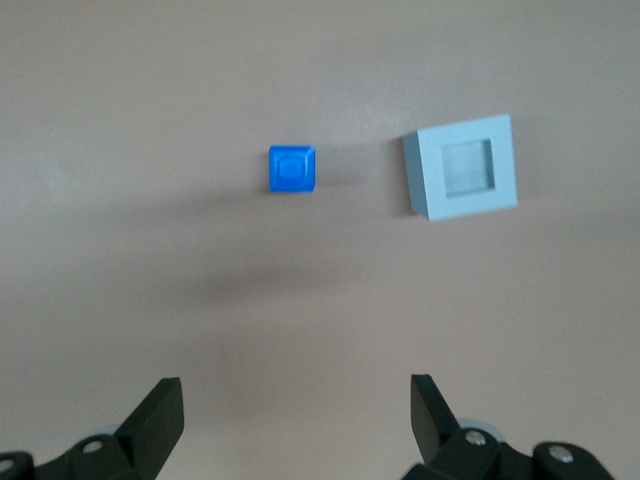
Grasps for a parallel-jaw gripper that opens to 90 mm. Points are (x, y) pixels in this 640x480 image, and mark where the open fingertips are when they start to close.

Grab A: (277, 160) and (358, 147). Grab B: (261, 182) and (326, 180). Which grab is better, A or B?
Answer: B

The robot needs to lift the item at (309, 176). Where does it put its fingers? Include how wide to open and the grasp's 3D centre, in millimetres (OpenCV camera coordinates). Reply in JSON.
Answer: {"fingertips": [[261, 169], [325, 169]], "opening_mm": 67, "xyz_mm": [-33, -75, 406]}

